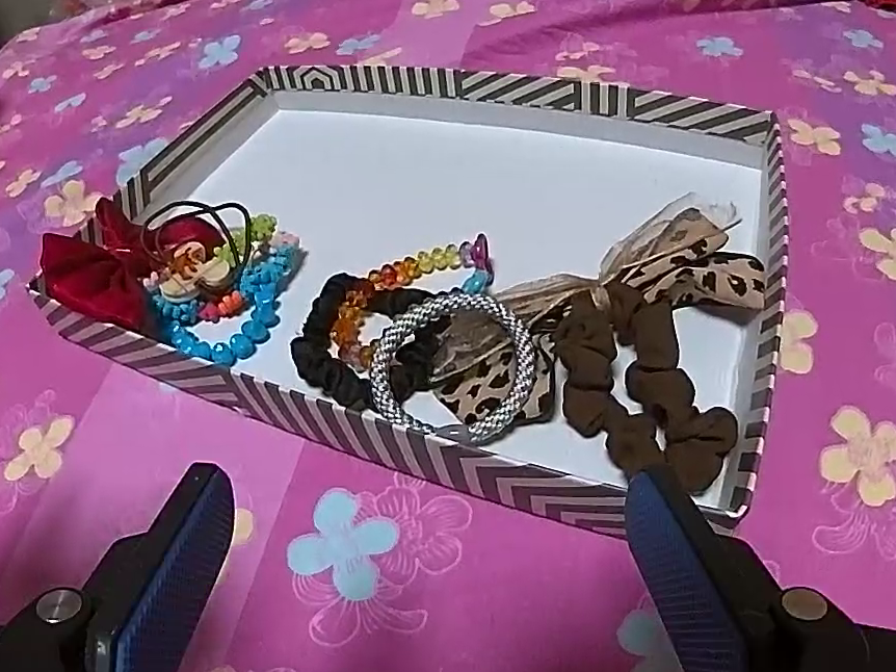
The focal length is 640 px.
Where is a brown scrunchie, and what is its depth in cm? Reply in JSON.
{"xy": [700, 435], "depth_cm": 19.1}
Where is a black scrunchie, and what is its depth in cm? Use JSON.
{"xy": [330, 375], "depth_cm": 24.4}
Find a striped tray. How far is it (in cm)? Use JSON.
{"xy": [526, 487], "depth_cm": 18.7}
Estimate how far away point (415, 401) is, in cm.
24.4
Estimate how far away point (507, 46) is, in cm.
43.3
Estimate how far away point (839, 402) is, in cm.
20.9
